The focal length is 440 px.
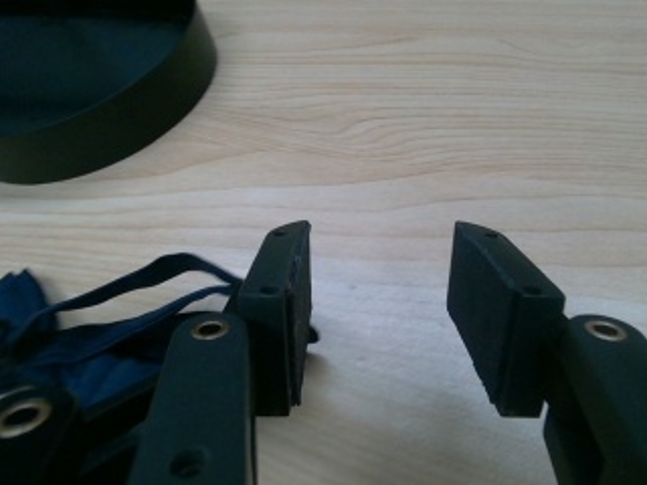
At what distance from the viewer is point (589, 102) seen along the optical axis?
188 mm

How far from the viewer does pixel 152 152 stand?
218mm

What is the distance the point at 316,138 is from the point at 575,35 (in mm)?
143

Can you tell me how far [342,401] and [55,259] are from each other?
13.7 centimetres

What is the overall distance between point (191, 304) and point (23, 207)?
0.362 feet

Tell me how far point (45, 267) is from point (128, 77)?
0.13m

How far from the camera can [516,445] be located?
0.392 ft

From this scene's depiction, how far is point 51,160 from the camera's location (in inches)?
8.14

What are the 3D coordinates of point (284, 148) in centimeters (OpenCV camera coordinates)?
(-1.8, -4.3, 20.3)

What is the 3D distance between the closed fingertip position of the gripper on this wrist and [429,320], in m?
0.04

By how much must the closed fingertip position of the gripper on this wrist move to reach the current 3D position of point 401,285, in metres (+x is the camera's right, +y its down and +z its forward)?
(0.013, 0.009, 0.042)

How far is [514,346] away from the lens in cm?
7.4

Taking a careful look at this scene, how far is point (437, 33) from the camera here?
0.24 meters

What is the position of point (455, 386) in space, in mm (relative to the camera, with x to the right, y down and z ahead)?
(40, 44, 131)

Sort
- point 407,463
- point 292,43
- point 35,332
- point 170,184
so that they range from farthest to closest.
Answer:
point 292,43 > point 170,184 > point 35,332 > point 407,463

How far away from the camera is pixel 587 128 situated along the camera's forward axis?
179mm

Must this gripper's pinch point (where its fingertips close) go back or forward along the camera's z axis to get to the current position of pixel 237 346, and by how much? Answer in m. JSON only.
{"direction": "back", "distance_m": 0.044}

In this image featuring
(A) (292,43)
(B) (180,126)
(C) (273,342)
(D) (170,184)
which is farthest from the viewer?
(A) (292,43)

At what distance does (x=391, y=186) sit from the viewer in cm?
18.0

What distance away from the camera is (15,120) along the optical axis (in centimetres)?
25.3

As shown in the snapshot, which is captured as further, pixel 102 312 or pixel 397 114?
pixel 397 114

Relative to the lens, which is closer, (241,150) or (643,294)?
(643,294)

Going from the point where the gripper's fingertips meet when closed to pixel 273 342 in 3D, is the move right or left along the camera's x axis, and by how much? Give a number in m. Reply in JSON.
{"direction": "left", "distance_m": 0.023}

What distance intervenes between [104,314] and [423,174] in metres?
0.14

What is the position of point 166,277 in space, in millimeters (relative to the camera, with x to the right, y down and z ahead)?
(-60, 14, 173)
